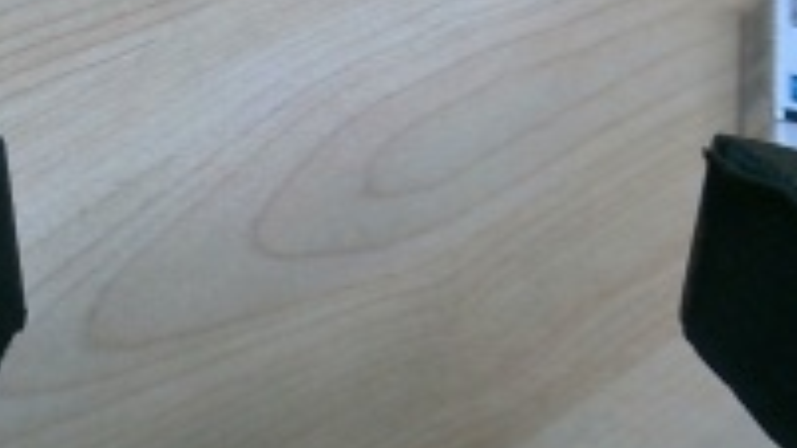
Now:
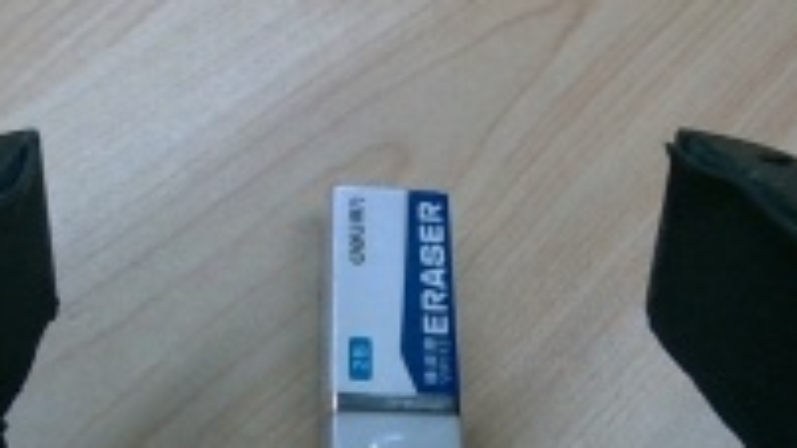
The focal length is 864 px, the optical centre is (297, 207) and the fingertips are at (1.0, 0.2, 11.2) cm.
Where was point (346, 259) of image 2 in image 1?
[790, 23]
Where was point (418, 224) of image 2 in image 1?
out of view
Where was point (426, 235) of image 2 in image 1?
out of view
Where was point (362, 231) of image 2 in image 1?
out of view
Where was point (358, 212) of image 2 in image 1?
out of view
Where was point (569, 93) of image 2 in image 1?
out of view
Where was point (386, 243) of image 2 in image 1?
out of view
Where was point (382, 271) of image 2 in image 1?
out of view
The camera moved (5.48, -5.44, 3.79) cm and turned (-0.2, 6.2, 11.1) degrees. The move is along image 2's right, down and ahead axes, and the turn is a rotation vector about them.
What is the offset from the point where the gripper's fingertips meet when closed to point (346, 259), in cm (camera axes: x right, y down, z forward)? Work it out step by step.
Match in image 1: (790, 23)
Lens distortion: small
Without the rotation = (790, 23) rotated by (0.2, -6.2, -11.1) degrees = (632, -49)
Parallax in y = -49 − 259 = -308 px
Pixels from centre = -49 − 207 = -256 px
Depth = (focal length × move down − pixels from centre × move ahead) / parallax = (864 × (-5.44) − (-256) × 3.79) / (-308) = (-4700.16 − (-970.24)) / (-308) = -3729.92 / (-308) = 12.1 cm
Right of the camera = (x − centre x) × depth / focal length = (346 − 297) × 12.1 / 864 = 0.7 cm
Down from the camera = (y − centre y) × depth / focal length = (259 − 207) × 12.1 / 864 = 0.7 cm
From the fingertips = (right, down, depth) − fingertips = (0.7, 0.7, 12.1) − (1.0, 0.2, 11.2) = (-0.3, 0.5, 0.9) cm
Between the fingers? maybe
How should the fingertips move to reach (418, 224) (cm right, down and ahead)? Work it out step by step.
Match in image 1: out of view, so can't triangulate
Depth by eye ≈ 12.2 cm
Right of the camera = (x − centre x) × depth / focal length = (418 − 297) × 12.2 / 864 = 1.7 cm
Down from the camera = (y − centre y) × depth / focal length = (224 − 207) × 12.2 / 864 = 0.2 cm
From the fingertips = (right, down, depth) − fingertips = (1.7, 0.2, 12.2) − (1.0, 0.2, 11.2) = (0.7, 0.0, 1.0) cm
Between the fingers? maybe
